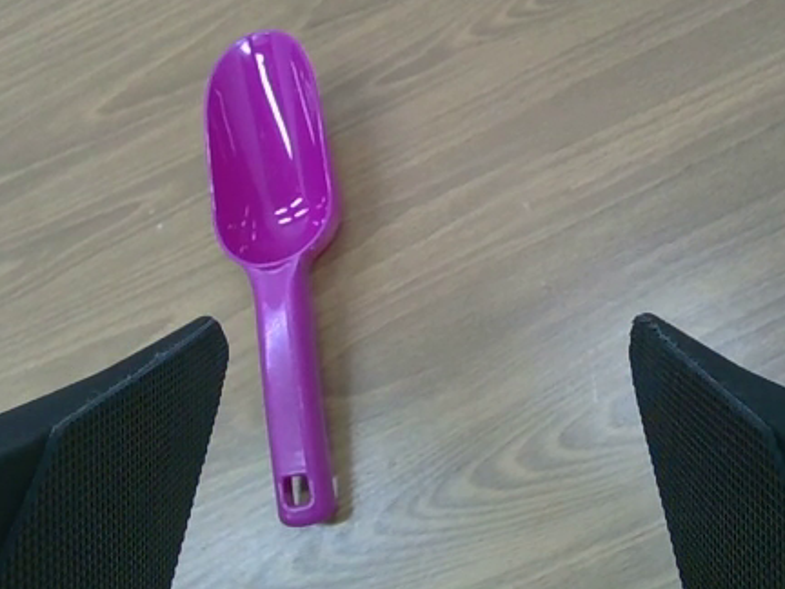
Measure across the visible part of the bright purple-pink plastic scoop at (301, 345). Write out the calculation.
Actual size ~ 22.2 cm
Edges: (244, 39), (333, 512)
Size in pixels = sqrt((333 - 244)**2 + (512 - 39)**2) = 481 px
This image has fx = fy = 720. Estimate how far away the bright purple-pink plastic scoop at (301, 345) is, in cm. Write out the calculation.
Distance = focal length * actual size / size in pixels = 720 * 22.2 / 481 = 33.2 cm
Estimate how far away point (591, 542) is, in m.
0.291
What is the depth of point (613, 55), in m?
0.370
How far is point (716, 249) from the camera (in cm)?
32.4
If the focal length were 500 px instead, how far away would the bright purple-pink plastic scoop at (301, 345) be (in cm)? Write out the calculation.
Distance = focal length * actual size / size in pixels = 500 * 22.2 / 481 = 23.1 cm
